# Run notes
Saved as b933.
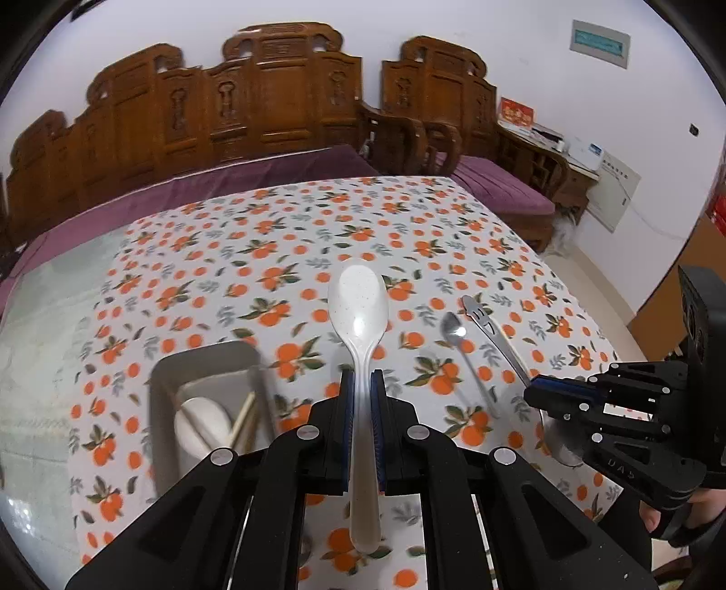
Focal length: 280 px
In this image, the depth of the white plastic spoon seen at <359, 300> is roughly 13.5 centimeters.
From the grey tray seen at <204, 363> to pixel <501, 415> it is 32.6 centimeters.
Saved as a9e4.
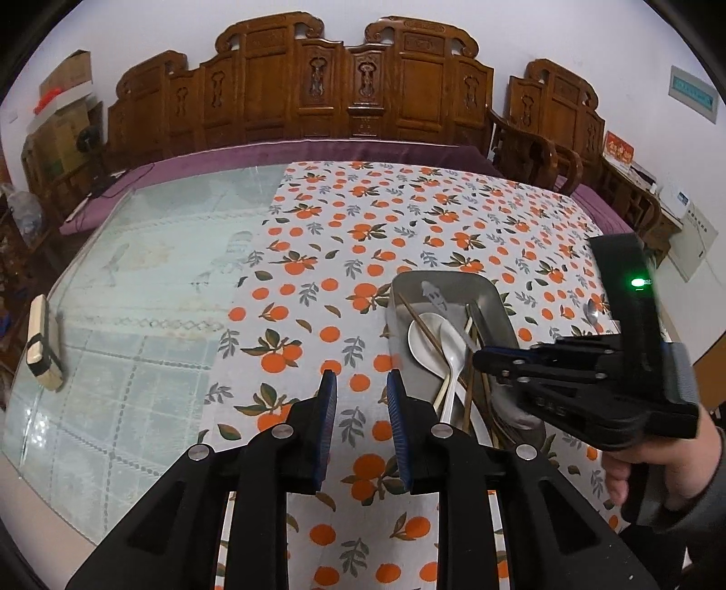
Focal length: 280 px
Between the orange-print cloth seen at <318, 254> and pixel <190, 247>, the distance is 23.1 centimeters.
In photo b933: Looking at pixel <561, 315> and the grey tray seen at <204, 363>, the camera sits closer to the grey tray seen at <204, 363>.
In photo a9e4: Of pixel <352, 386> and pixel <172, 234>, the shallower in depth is pixel <352, 386>.
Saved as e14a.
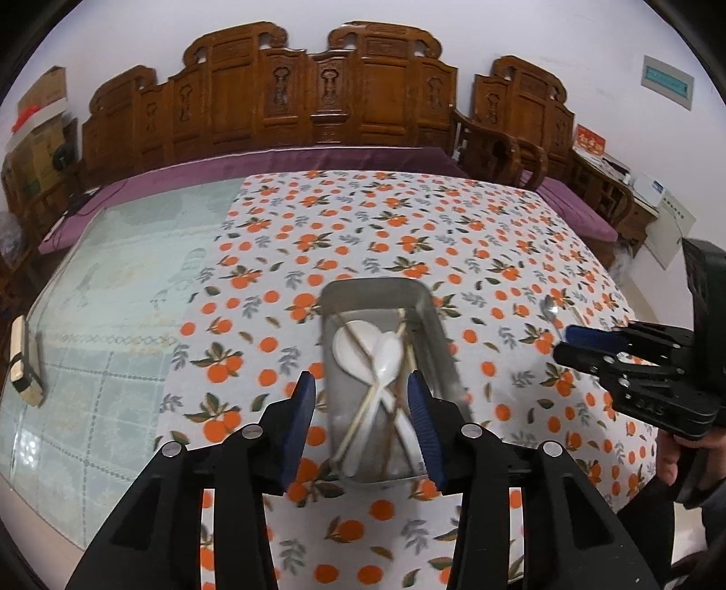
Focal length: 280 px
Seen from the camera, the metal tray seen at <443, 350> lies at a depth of 26.9 centimeters.
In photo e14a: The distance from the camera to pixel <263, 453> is 7.4 centimeters.
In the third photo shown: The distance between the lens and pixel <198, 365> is 28.0 centimeters.
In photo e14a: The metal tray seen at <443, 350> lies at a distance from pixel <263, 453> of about 22.4 centimeters.
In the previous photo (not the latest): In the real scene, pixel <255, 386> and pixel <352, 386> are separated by 9.8 centimeters, point to point.
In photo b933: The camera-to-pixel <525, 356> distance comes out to 32.7 centimeters.
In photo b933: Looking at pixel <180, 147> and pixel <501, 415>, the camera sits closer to pixel <501, 415>.
